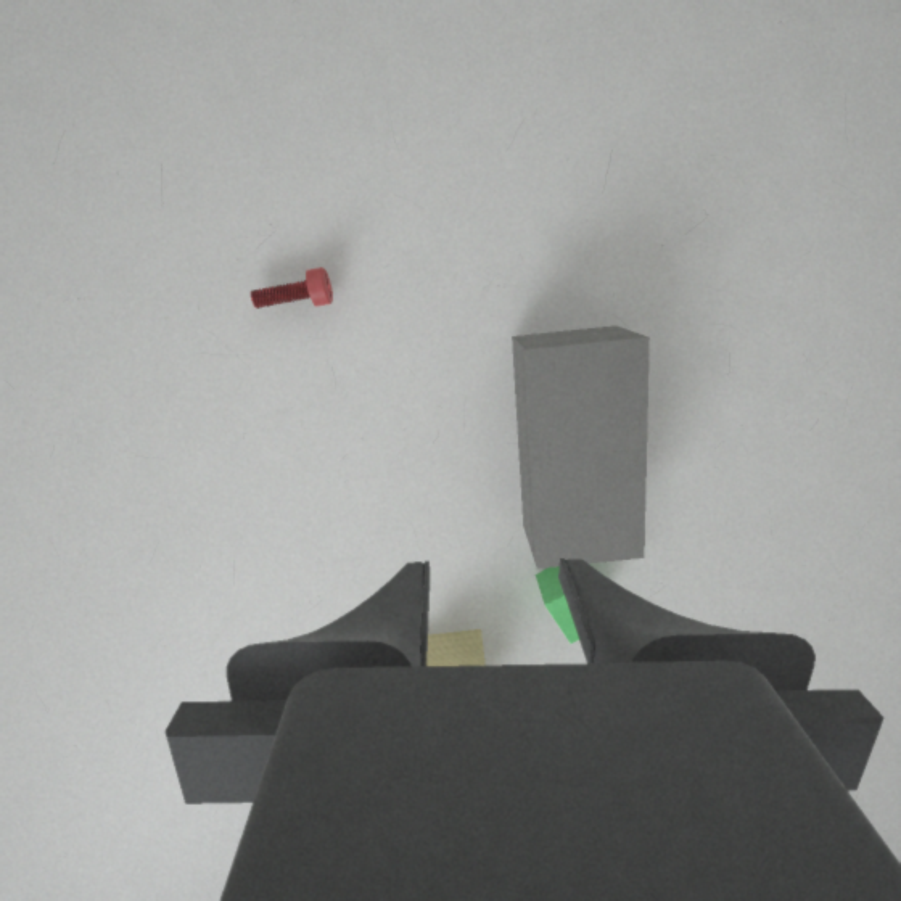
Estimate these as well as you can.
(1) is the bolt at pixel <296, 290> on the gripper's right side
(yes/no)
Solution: no
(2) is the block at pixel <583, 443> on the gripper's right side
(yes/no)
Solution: yes
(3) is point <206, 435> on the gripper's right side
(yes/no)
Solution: no
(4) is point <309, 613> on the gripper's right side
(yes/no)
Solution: no
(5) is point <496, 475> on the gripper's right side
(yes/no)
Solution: yes
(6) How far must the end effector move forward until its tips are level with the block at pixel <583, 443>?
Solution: 0.100 m
